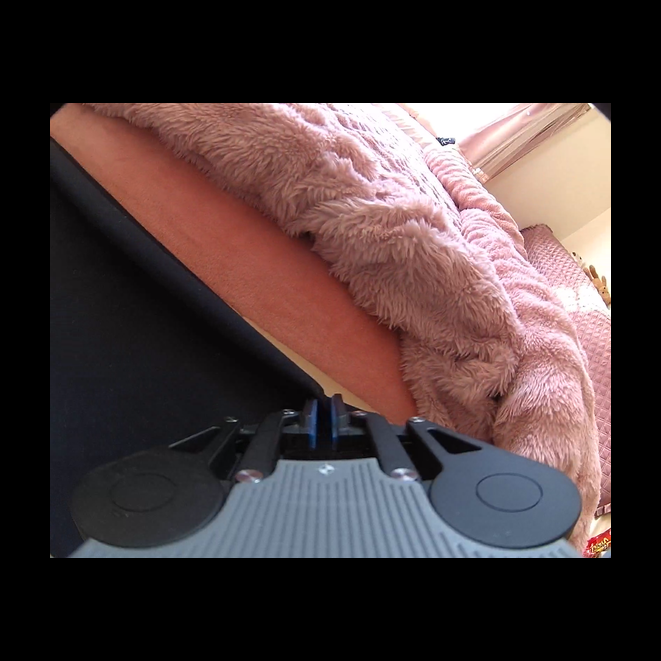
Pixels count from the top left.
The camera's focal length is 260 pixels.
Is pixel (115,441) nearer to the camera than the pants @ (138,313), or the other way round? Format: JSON {"estimate": "pixel (115,441)"}
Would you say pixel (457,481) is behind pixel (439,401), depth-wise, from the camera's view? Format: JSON {"estimate": false}
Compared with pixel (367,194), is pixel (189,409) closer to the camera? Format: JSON {"estimate": true}
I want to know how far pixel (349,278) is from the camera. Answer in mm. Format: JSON {"estimate_mm": 237}
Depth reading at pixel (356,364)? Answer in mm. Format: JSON {"estimate_mm": 224}
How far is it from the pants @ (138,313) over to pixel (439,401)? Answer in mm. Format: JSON {"estimate_mm": 260}
